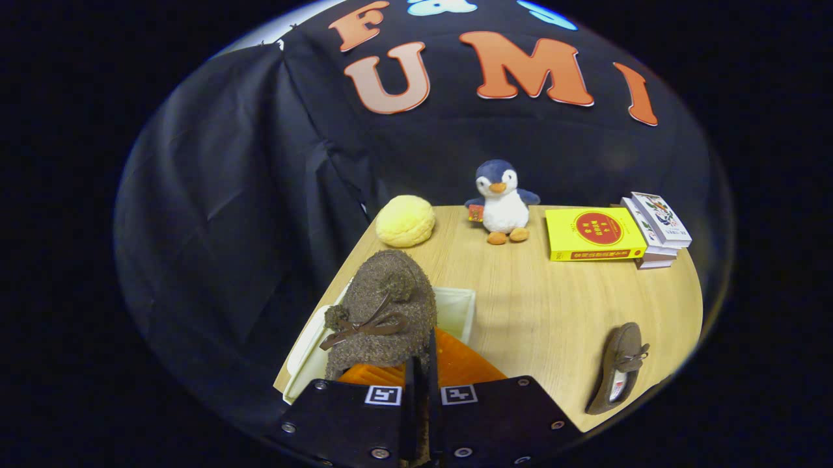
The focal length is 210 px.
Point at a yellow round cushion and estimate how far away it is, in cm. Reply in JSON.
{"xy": [405, 221], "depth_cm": 53.6}
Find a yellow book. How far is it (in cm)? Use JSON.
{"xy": [593, 234], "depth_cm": 39.2}
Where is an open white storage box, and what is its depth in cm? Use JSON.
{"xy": [455, 309], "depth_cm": 24.6}
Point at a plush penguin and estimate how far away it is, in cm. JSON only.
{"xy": [501, 201], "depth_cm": 48.3}
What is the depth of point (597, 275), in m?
0.36
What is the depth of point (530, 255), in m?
0.47
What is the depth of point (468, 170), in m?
0.70
